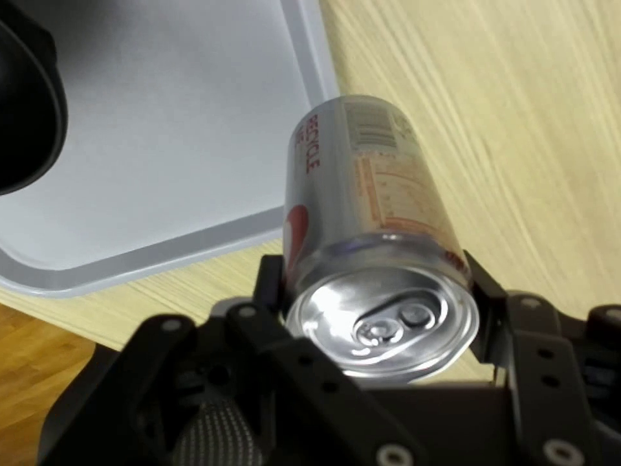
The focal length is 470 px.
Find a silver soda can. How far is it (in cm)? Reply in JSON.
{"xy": [383, 309], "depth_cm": 13.4}
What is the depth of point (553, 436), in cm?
7.2
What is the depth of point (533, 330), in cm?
10.6
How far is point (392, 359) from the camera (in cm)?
14.4
